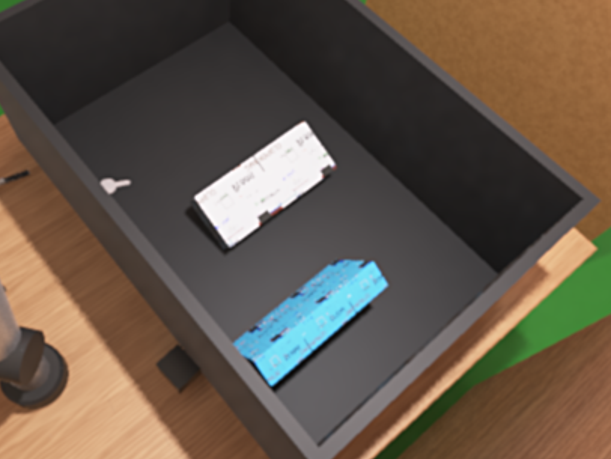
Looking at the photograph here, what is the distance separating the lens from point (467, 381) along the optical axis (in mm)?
1467

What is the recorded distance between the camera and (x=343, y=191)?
2.866 feet

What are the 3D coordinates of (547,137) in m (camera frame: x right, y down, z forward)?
(0.476, -0.183, 1.246)

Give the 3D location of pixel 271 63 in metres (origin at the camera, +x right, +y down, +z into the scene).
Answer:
(-0.054, -0.264, 0.958)

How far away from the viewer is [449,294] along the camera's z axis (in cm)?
82.7

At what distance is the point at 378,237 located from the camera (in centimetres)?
85.0

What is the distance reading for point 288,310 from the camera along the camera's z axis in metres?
0.738

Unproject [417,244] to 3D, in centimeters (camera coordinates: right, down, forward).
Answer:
(15.2, 2.0, 85.2)

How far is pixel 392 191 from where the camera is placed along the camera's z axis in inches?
34.77

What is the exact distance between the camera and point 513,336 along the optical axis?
152.9 cm

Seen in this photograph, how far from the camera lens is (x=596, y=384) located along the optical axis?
2.222 ft

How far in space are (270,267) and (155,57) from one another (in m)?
0.382

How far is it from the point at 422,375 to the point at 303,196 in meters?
0.284

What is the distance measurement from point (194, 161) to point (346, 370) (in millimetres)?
358

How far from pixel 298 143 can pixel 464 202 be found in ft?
0.757

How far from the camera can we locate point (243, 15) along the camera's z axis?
94.1 centimetres

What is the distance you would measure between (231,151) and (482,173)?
349mm
